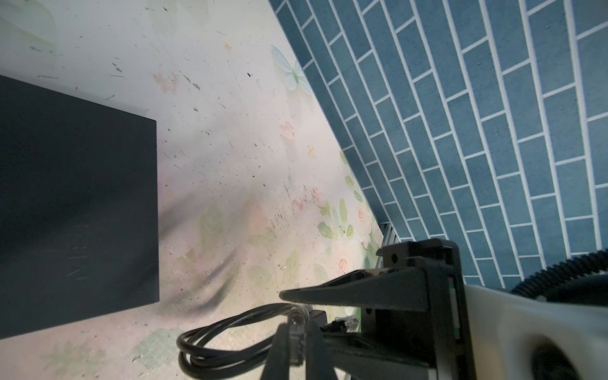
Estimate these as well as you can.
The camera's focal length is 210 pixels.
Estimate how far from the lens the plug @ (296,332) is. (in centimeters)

9.8 cm

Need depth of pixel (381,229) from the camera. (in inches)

25.1 in

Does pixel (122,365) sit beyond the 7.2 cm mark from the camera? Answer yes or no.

yes

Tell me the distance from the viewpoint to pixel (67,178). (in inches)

6.1 in

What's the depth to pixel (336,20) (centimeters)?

44.5 cm

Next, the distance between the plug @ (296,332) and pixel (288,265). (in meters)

0.227 m

